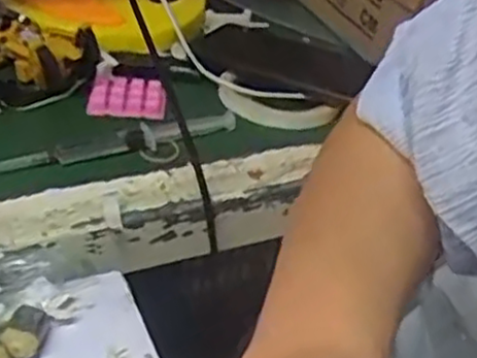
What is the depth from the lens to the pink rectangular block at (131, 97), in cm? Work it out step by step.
Opposite edges: (88, 96), (166, 101)
Actual size across the line of sight ≈ 6.2 cm
Size in pixels = sqrt((166 - 88)^2 + (101 - 96)^2) = 78 px
Focal length ≈ 740 px
Distance = focal length * actual size / size in pixels = 740 * 6.2 / 78 = 58.8 cm
